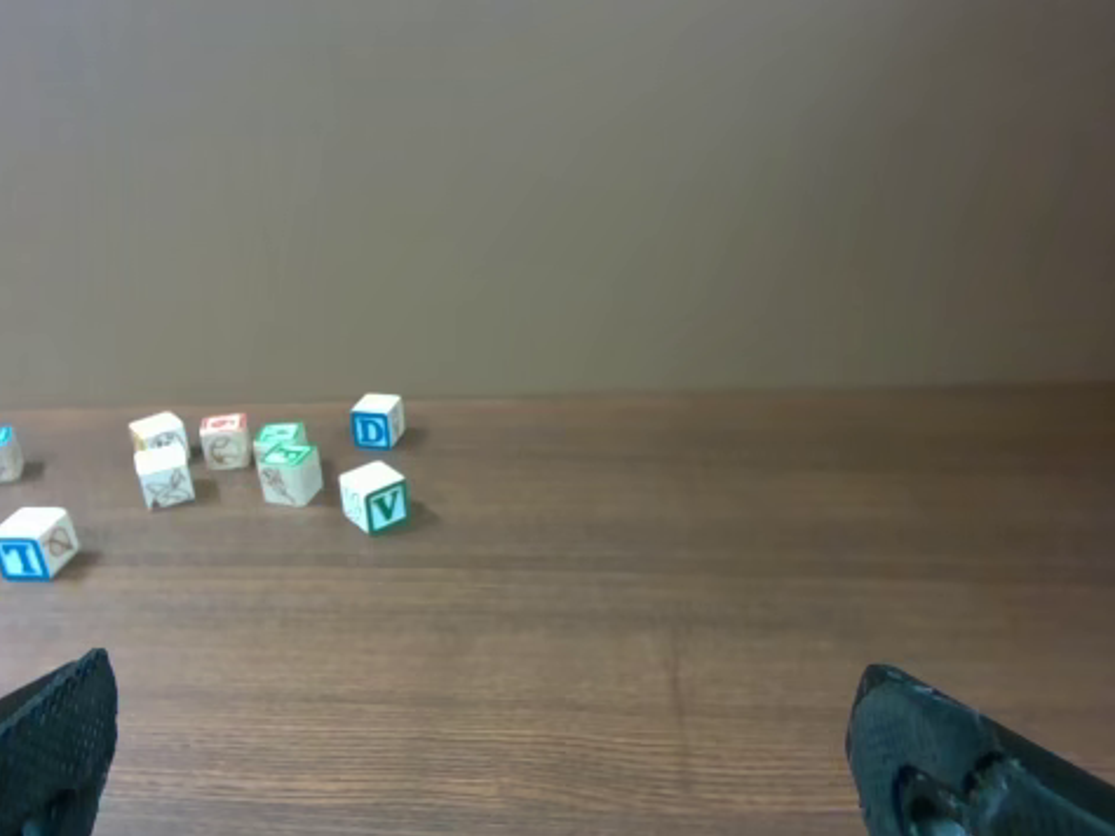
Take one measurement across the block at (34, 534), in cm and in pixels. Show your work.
Physical size ≈ 4.0 cm
Edges: (34, 508), (34, 578)
Size in pixels = 578 − 508 = 70 px
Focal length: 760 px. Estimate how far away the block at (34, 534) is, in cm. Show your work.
Distance = focal length × physical size / size in pixels = 760 × 4.0 / 70 = 43.4 cm
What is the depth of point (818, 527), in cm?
43.4
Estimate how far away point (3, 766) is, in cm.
7.4
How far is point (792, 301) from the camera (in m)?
0.588
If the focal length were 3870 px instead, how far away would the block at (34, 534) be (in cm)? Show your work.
Distance = focal length × physical size / size in pixels = 3870 × 4.0 / 70 = 221.1 cm
